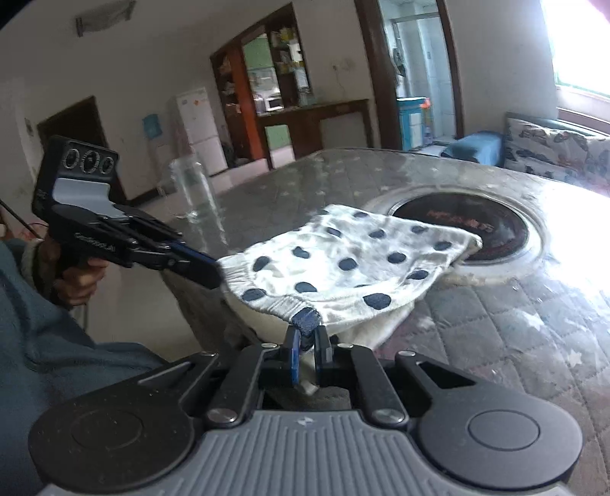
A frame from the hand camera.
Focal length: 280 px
Query: Which has more distance from the camera: the round inset seen at x=502, y=225 or the jug seen at x=192, y=191? Answer in a sentence.
Result: Of the pair the jug seen at x=192, y=191 and the round inset seen at x=502, y=225, the one farther out is the jug.
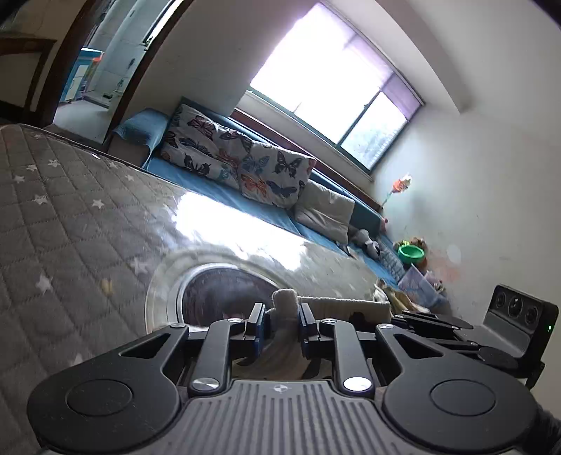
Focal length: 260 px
Query: Which has more distance from the camera: the cloth seen at x=285, y=305 or pixel x=364, y=225? Answer in a sentence.
Result: Of the pair pixel x=364, y=225 and the cloth seen at x=285, y=305, the one farther out is pixel x=364, y=225.
